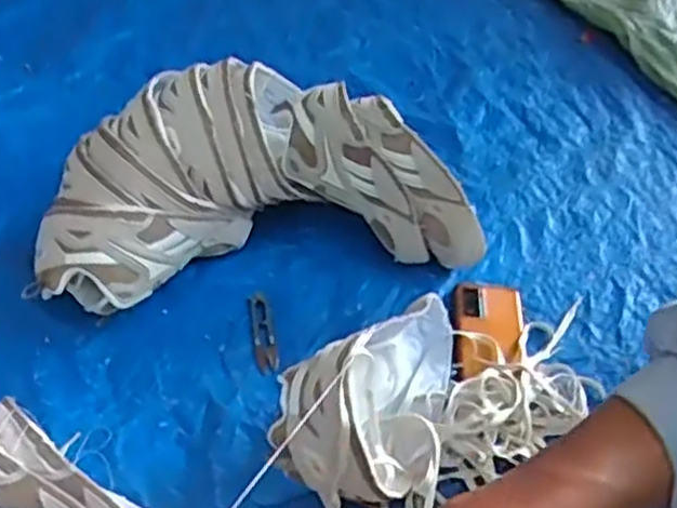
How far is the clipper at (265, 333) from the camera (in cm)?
87.3
